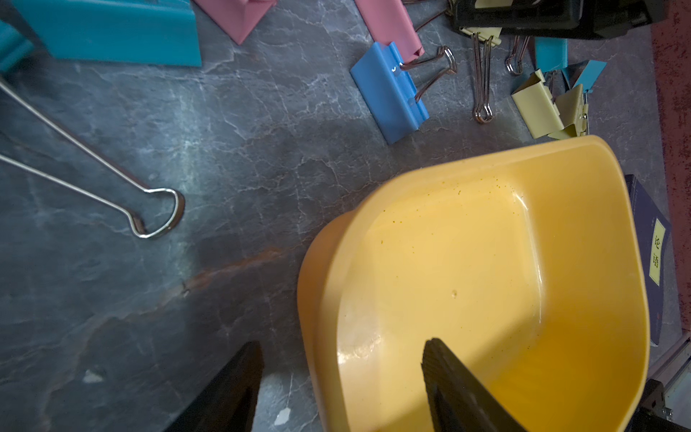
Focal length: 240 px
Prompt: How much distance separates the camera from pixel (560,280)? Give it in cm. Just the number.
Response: 21.0

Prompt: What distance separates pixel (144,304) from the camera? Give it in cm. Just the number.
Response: 10.0

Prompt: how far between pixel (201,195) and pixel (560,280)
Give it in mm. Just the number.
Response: 280

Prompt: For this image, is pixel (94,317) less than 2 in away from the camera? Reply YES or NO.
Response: NO.

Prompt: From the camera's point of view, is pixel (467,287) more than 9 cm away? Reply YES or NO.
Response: YES.

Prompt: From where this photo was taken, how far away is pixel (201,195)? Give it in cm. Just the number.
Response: 11.2

